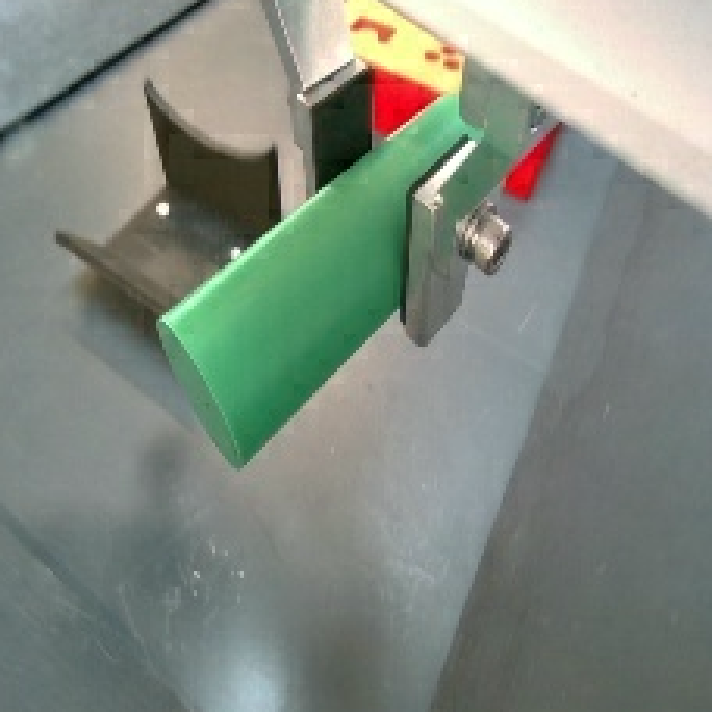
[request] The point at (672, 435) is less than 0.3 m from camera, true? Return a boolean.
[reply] True
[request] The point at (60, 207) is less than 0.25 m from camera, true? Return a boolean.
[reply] False
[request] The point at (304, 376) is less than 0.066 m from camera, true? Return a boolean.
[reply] False
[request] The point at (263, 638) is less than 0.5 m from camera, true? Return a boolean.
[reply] True
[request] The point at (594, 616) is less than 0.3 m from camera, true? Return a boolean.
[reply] True
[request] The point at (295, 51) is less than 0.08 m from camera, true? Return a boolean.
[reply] False
